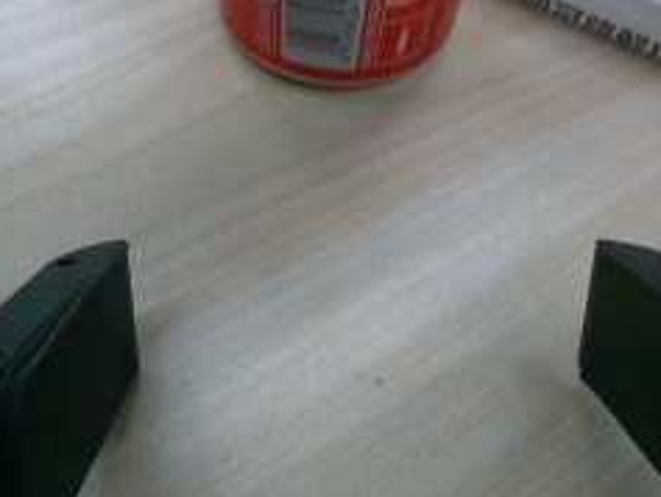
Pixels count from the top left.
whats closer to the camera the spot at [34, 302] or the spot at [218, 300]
spot at [34, 302]
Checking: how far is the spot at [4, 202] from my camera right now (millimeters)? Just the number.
117
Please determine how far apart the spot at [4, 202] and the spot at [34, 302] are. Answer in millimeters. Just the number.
58
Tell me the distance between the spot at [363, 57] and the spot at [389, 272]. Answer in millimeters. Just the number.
45
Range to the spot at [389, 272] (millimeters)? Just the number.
117
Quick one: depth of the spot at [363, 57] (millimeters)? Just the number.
125
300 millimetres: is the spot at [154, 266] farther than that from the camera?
No.
